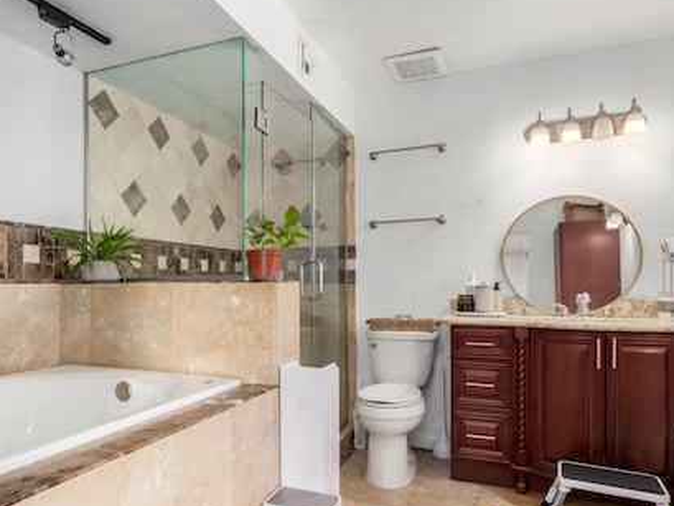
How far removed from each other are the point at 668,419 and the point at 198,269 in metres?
2.36

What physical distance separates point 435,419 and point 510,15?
7.69ft

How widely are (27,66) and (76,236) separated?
776mm

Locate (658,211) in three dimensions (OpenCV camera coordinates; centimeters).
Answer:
(175, -22, 291)

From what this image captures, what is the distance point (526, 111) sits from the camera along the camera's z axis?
314cm

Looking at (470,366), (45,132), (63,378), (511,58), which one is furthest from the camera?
(511,58)

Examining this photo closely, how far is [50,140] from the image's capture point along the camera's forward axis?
2182mm

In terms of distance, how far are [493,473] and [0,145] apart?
282 centimetres

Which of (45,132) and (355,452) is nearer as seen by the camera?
(45,132)

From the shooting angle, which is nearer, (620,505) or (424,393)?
(620,505)

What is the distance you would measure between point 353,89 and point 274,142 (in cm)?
120

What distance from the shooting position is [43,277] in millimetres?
2111

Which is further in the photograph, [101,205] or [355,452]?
[355,452]

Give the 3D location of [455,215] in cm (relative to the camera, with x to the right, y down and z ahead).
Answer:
(74, -23, 322)

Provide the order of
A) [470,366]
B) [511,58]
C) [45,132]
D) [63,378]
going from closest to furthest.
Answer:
[63,378] < [45,132] < [470,366] < [511,58]

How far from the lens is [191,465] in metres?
1.24

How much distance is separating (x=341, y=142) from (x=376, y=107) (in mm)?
327

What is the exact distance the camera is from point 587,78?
120 inches

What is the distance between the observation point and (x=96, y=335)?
6.78 ft

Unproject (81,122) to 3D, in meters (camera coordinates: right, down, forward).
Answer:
(-1.28, -0.65, 2.36)

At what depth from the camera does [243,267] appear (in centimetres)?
211

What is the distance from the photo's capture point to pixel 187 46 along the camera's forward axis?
7.31 ft

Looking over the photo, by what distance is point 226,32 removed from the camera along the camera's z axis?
2.07 metres
